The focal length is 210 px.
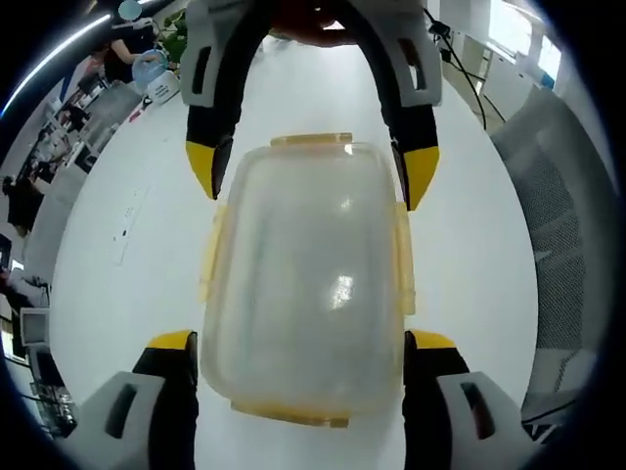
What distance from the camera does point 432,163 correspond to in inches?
3.62

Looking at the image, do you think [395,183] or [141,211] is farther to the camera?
[141,211]

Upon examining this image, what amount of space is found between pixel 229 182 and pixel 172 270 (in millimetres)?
124

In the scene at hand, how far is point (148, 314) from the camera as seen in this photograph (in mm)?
179

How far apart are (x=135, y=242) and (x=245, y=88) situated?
360 millimetres

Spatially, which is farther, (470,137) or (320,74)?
(320,74)

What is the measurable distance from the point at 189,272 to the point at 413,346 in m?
0.209

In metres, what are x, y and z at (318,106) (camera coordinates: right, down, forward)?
(0.015, -0.197, 0.269)

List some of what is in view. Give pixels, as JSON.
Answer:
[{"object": "mesh chair", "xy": [558, 245]}, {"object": "clear container", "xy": [309, 284]}, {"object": "white table", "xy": [117, 294]}]

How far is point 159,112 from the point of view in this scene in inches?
16.29

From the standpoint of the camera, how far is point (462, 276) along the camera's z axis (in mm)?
151

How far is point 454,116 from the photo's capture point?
0.773 ft

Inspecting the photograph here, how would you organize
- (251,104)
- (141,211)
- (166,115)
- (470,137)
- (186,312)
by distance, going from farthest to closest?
(166,115), (251,104), (141,211), (470,137), (186,312)

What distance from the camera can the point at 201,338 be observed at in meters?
0.162

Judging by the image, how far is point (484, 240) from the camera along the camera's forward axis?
158 millimetres

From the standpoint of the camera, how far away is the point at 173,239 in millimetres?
212

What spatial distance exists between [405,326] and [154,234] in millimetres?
305

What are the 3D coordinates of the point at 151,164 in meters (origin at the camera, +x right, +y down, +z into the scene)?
(-0.301, -0.139, 0.293)
